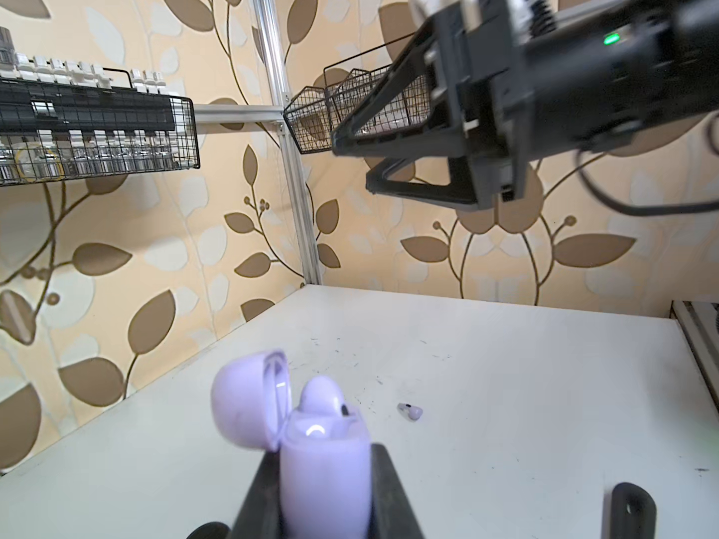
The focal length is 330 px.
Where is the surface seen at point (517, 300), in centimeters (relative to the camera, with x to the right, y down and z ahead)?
(30.9, 5.9, 69.8)

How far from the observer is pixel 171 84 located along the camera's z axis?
1.932ft

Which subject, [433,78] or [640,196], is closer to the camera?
[433,78]

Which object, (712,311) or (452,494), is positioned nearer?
(452,494)

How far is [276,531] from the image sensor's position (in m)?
0.067

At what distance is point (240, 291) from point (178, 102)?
0.403 meters

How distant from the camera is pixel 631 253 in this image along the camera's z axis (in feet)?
1.927

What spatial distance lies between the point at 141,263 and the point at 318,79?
0.528m

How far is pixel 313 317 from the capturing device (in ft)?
2.278

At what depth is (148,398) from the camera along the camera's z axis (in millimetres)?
500

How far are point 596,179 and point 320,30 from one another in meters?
0.600

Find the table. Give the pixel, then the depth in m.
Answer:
[522,389], 0.427 m

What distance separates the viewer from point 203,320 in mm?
658

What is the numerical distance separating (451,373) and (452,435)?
10.8 centimetres

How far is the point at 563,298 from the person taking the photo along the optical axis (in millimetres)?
657

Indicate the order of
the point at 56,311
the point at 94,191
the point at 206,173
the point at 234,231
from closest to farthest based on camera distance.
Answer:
the point at 56,311 → the point at 94,191 → the point at 206,173 → the point at 234,231

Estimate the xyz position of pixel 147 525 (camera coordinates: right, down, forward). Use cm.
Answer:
(-21.1, 23.7, 30.7)

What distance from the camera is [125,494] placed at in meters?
0.342
